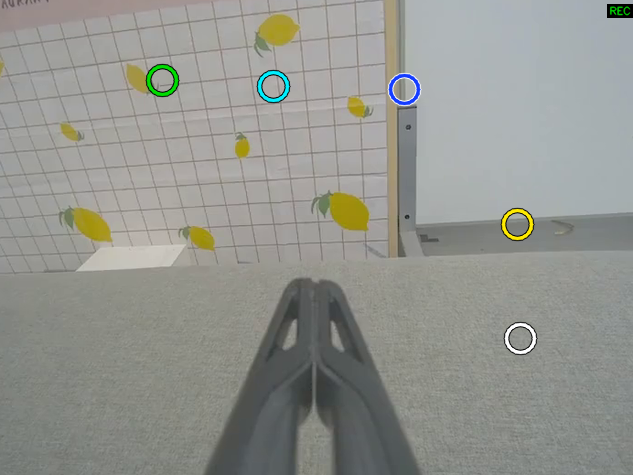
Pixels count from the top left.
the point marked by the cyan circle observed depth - 86.1 centimeters
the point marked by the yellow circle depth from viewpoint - 116.7 centimeters
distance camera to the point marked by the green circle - 86.8 centimeters
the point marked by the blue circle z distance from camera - 102.3 centimeters
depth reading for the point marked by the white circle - 32.2 centimeters
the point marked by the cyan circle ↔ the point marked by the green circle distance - 21.7 centimeters
